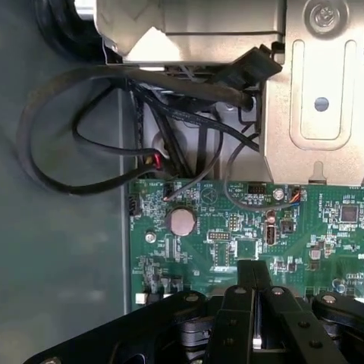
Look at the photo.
**Question:** Depth of the coin battery near (183, 220) from the viewer?
**Answer:** 0.217 meters

**Question:** How wide should I open the fingers to get around the coin battery near (183, 220)?
**Answer:** 0.023 meters

